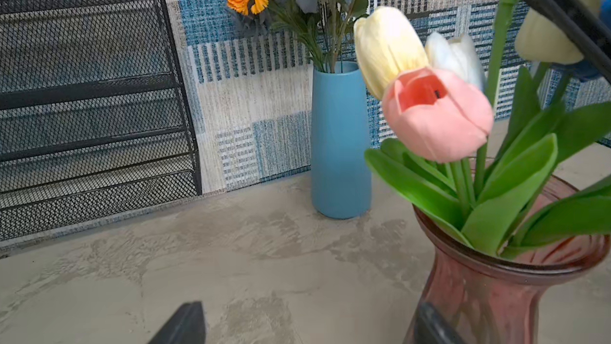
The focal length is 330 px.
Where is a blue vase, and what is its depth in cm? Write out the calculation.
Pixel: (341, 180)
Edges: (311, 140), (369, 139)
Size in pixels = √((369 - 311)² + (140 - 139)²) = 58 px
Real size ≈ 8.4 cm
Depth = focal length × real size / size in pixels = 330 × 8.4 / 58 = 47.8 cm
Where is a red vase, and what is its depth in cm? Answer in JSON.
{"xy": [484, 291], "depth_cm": 18.1}
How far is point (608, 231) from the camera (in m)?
0.147
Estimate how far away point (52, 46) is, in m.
0.466
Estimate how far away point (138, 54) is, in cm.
50.2
